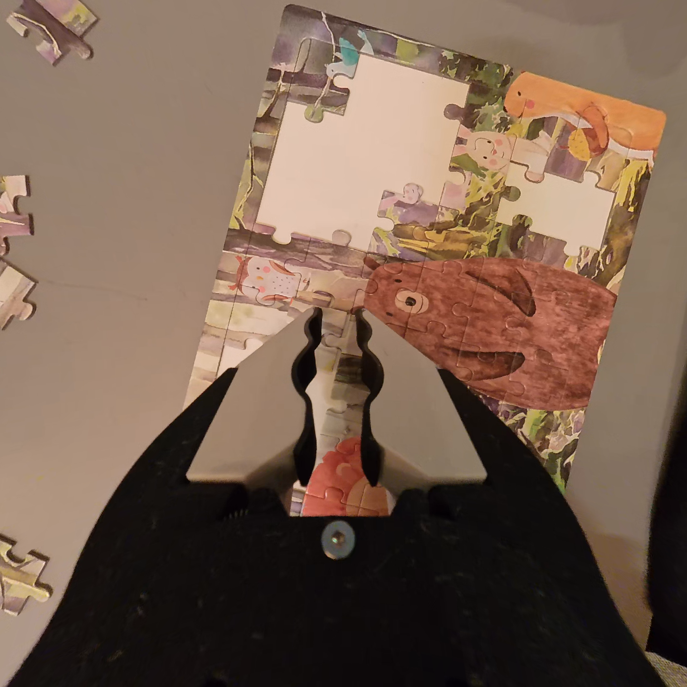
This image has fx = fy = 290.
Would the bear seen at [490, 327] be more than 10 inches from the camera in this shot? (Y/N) N.
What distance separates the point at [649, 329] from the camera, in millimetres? 162 millimetres.
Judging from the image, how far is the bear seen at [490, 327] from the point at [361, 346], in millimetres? 78 millimetres.
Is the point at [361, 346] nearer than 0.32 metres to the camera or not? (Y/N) Y.
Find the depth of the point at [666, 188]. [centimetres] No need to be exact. 16 centimetres.
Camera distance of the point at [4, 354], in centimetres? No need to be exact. 15 centimetres.
